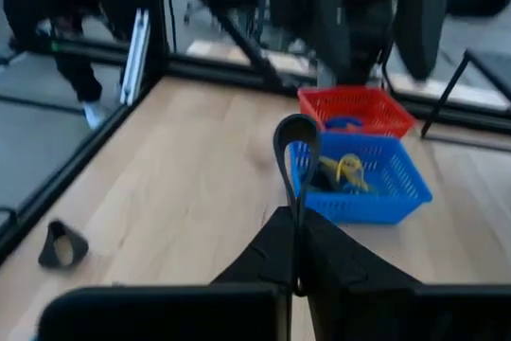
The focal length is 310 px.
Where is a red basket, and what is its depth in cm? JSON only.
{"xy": [363, 103], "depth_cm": 52.7}
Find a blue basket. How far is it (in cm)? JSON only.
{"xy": [382, 204], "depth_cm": 33.3}
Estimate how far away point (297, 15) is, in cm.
17.1
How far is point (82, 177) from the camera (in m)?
0.37
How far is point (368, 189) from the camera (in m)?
0.41
